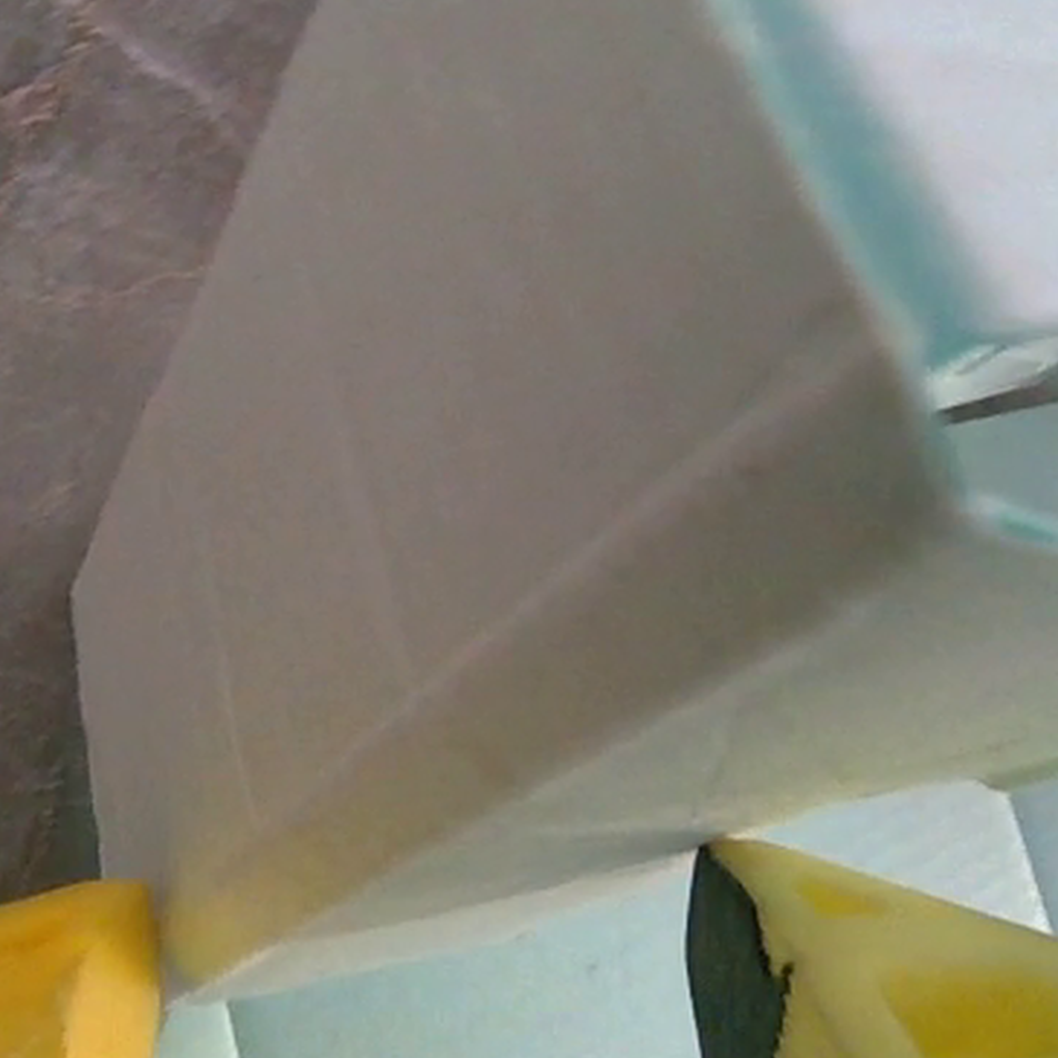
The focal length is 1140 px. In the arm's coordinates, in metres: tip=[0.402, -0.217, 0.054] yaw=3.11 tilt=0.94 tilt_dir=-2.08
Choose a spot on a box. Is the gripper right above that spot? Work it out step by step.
Box: at (508, 450)
Going straight down, the gripper lands at: (420, 903)
Offset right in the image ≈ -0.023 m (measured in the arm's xy plane; from this camera angle, the point appears right of the landing spot)
Offset up in the image ≈ 0.020 m
Image right, in the arm's axes = (cos(yaw), sin(yaw)) = (cos(3.11), sin(3.11)) = (-1.000, 0.032)
Image up, in the arm's axes = (-sin(yaw), cos(yaw)) = (-0.032, -1.000)
Move = offset right · image right + offset up · image up = -0.023 · (-1.000, 0.032) + 0.020 · (-0.032, -1.000) = (0.022, -0.021) m
Goal = tip + move = (0.402, -0.217) + (0.022, -0.021) = (0.424, -0.238) m
Distance to move = √(0.022² + (-0.021)²) = 0.030 m
Lined up (within 0.02 m)? 0.030 ≥ 0.02, so no
